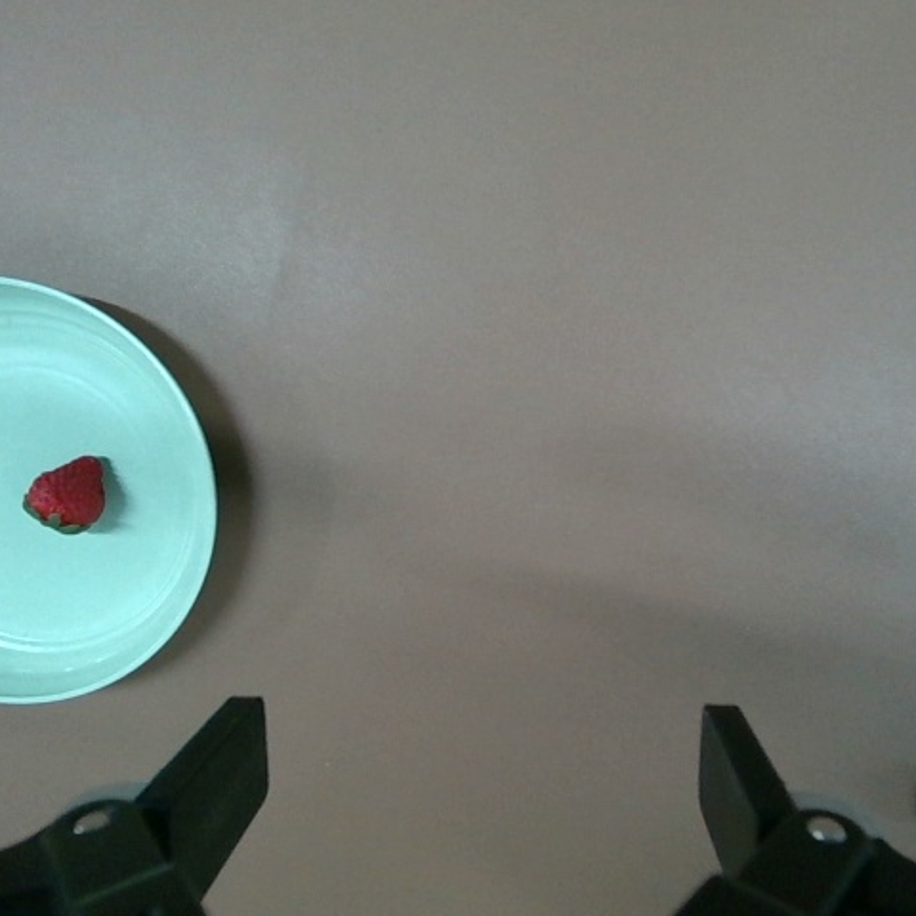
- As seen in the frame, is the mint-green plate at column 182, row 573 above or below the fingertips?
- Above.
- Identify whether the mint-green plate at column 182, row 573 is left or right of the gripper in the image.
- Left.
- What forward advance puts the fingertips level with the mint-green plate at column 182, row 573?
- Roughly 18.9 cm.
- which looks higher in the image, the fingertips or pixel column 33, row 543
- Pixel column 33, row 543.
